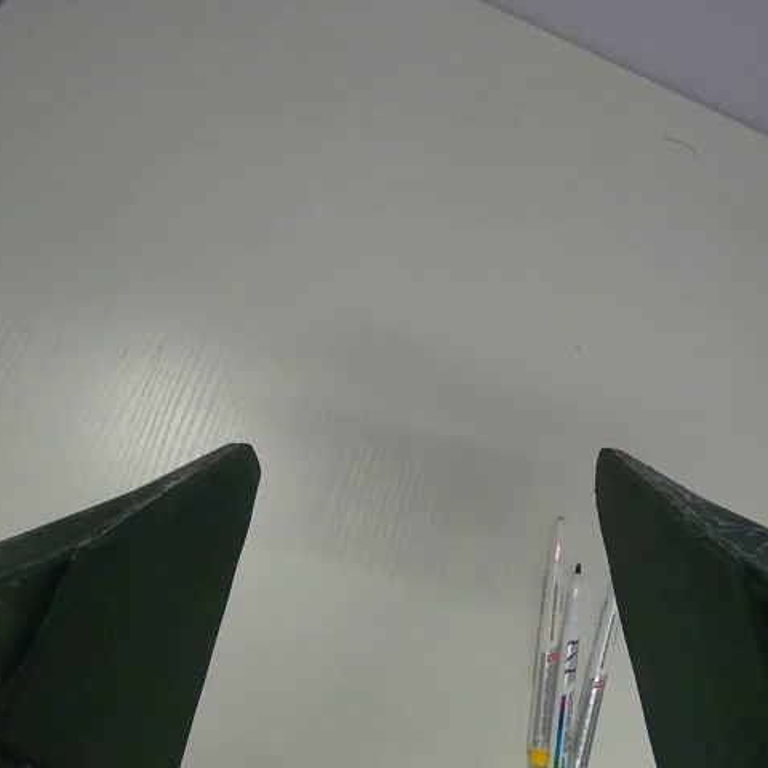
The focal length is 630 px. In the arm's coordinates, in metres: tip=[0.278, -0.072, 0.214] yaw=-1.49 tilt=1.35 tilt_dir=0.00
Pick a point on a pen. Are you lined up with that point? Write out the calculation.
Pen: pixel (594, 692)
Going straight down, the gripper lands at: (323, 589)
Offset right in the picture ≈ 0.150 m
Offset up in the picture ≈ -0.045 m
Picture right, in the arm's axes = (cos(yaw), sin(yaw)) = (cos(-1.49), sin(-1.49)) = (0.081, -0.997)
Picture up, in the arm's axes = (-sin(yaw), cos(yaw)) = (0.997, 0.081)
Move = offset right · picture right + offset up · picture up = 0.150 · (0.081, -0.997) + (-0.045) · (0.997, 0.081) = (-0.033, -0.153) m
Target = tip + move = (0.278, -0.072) + (-0.033, -0.153) = (0.245, -0.225) m
Distance to move = √((-0.033)² + (-0.153)²) = 0.157 m
Lined up (within 0.02 m)? 0.157 ≥ 0.02, so no
